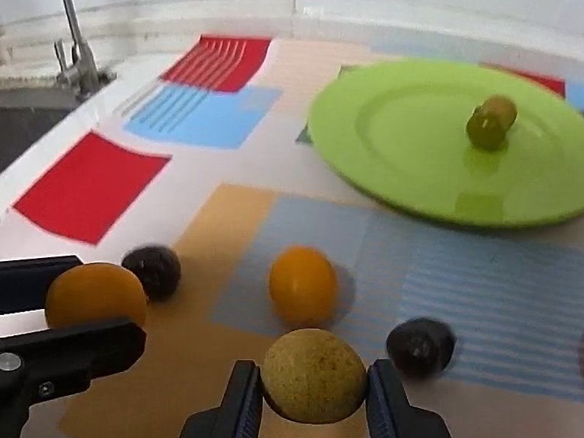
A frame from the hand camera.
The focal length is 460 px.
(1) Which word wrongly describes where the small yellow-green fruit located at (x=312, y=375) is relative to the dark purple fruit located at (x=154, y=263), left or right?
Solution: Left.
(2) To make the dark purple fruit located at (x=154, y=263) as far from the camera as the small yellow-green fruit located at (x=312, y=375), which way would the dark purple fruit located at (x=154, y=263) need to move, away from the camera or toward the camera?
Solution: Toward the camera.
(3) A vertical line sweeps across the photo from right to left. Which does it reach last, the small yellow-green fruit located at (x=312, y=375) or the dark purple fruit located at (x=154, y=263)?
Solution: The dark purple fruit.
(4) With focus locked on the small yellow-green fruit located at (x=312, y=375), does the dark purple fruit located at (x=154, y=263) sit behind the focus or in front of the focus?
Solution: Behind the focus.
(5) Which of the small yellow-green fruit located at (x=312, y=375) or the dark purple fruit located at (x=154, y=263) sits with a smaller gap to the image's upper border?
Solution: The dark purple fruit.
